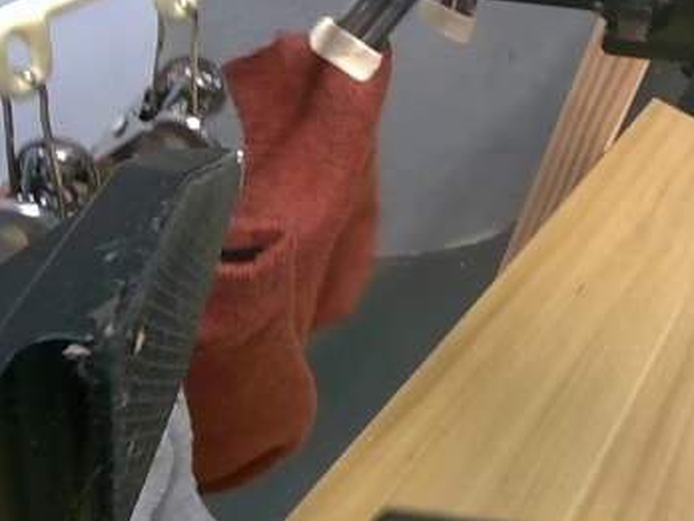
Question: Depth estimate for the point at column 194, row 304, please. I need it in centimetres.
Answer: 9.0

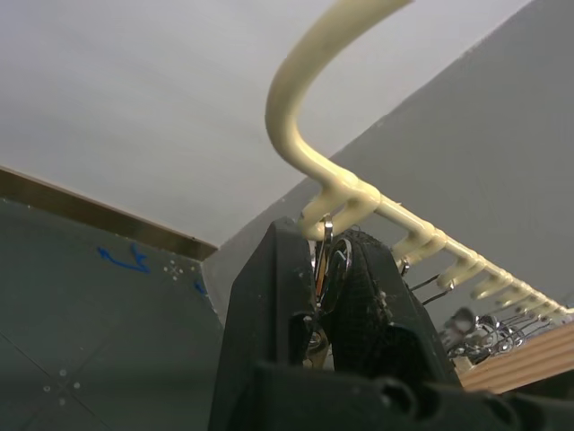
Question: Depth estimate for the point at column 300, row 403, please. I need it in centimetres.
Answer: 4.7

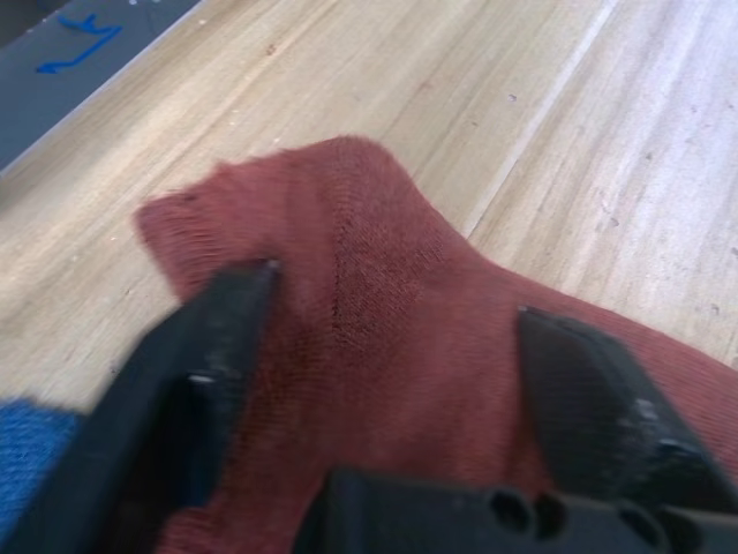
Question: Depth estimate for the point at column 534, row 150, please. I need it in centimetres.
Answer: 15.0

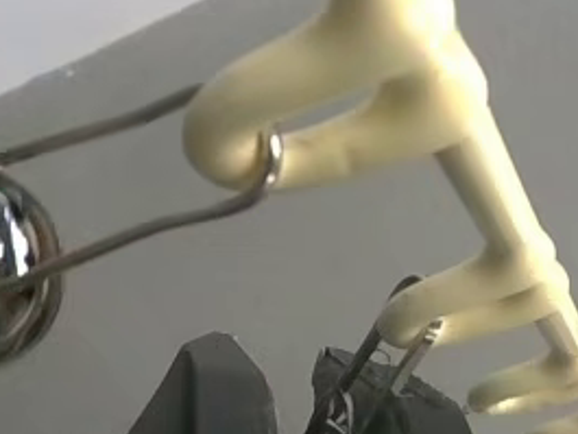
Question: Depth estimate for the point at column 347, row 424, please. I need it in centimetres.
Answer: 7.9

